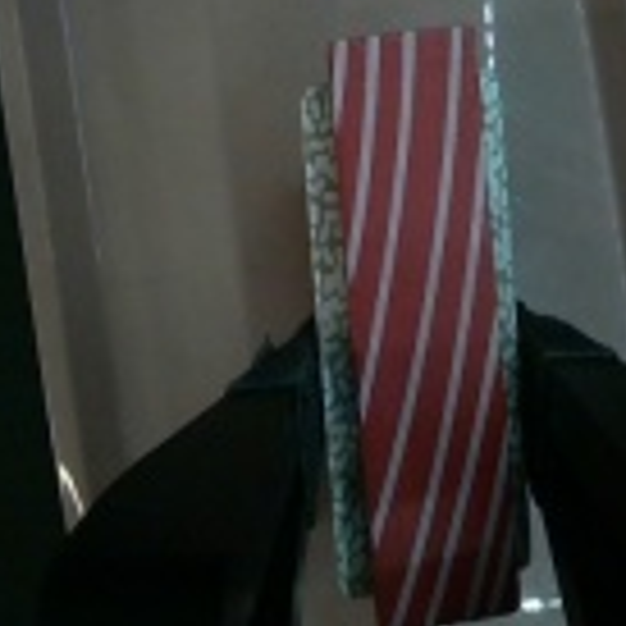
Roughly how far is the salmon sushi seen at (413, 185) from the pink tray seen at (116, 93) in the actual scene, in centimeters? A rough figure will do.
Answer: It's about 9 centimeters.
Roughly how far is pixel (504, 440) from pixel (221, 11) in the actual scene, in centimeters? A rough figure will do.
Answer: It's about 11 centimeters.
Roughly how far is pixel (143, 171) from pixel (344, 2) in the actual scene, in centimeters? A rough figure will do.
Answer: It's about 6 centimeters.
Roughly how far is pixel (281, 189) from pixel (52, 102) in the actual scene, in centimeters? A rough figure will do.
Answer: It's about 6 centimeters.
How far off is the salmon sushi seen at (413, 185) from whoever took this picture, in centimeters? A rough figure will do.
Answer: About 11 centimeters from the camera.
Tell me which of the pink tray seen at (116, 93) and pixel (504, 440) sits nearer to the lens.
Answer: Pixel (504, 440) sits closer.
